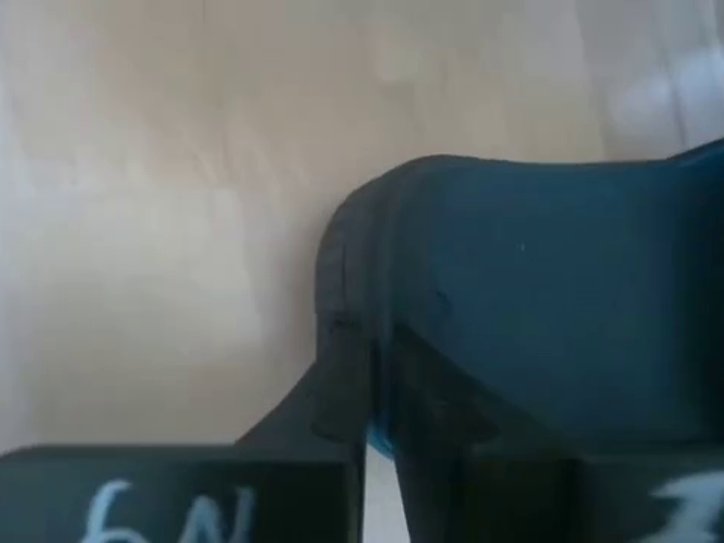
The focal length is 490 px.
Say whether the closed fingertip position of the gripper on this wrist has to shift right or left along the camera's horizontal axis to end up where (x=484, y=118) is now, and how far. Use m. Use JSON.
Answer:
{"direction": "right", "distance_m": 0.032}

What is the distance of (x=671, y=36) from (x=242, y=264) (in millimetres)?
192

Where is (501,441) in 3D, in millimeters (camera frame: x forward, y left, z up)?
(59, -17, -20)

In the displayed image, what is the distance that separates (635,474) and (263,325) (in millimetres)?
83

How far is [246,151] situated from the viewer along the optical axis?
11.0 cm

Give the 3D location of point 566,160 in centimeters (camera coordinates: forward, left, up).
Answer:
(15.9, -6.5, 3.5)

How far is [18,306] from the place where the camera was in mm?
87

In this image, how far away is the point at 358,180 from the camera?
12.3 centimetres

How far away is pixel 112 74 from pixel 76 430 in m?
0.072

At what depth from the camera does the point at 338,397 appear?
0.070 metres

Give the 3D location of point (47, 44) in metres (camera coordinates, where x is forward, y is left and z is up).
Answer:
(0.094, 0.063, 0.046)

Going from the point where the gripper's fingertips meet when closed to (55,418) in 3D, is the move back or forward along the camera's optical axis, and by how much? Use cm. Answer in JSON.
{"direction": "back", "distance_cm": 2.2}

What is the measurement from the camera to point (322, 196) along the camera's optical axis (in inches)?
4.65

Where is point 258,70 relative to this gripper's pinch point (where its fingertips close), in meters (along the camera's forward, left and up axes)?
(0.004, 0.028, 0.066)

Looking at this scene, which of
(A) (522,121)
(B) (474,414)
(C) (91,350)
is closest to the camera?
(B) (474,414)

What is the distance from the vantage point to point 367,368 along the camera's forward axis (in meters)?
0.083

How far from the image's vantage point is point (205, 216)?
0.105 meters

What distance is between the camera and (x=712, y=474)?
0.036 meters

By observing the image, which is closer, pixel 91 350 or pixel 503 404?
pixel 503 404

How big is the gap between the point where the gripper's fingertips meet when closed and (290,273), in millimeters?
27

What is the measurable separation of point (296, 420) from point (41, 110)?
8.0 cm

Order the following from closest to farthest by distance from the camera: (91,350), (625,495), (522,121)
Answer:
(625,495) < (91,350) < (522,121)

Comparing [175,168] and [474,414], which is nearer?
[474,414]

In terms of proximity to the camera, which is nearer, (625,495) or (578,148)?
(625,495)

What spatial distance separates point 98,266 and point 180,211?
0.020 meters

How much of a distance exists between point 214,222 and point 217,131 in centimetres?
2.1

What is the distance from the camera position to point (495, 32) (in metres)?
0.151
